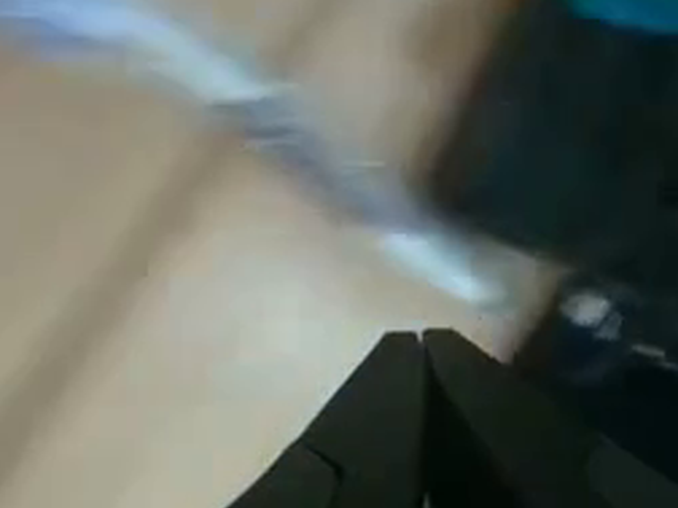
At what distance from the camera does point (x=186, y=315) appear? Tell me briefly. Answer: 20.1 cm.
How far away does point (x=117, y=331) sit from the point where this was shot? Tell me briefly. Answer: About 19.2 cm.
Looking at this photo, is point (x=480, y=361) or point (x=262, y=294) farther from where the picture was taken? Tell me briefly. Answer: Point (x=262, y=294), by depth.
